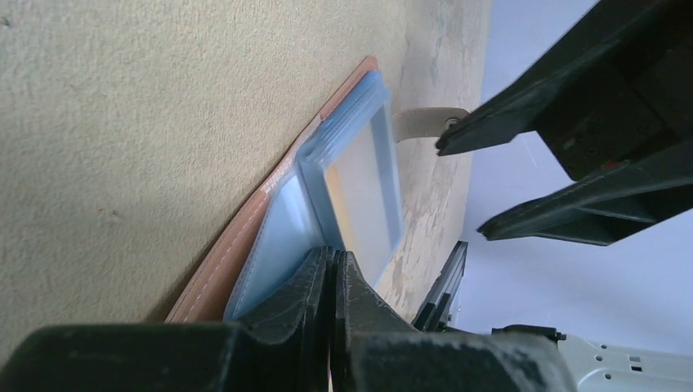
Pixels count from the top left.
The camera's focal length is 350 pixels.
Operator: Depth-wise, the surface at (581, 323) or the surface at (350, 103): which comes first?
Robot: The surface at (350, 103)
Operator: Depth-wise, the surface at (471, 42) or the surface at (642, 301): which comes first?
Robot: The surface at (471, 42)
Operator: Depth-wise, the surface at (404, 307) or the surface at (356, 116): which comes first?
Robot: The surface at (356, 116)
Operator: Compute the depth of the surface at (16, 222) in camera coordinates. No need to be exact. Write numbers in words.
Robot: Two inches
